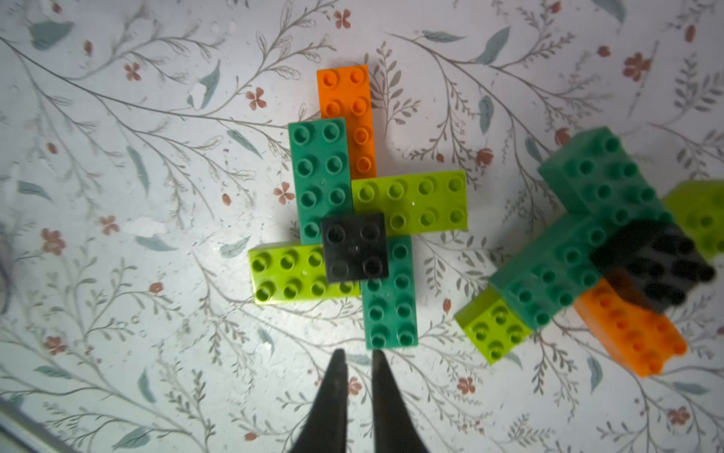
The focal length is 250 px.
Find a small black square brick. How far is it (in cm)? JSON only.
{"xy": [353, 234], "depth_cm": 12.5}
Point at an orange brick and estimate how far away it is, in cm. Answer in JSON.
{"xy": [343, 83], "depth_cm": 15.5}
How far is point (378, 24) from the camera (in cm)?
16.8
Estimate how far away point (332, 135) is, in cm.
13.9
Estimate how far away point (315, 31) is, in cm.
17.0
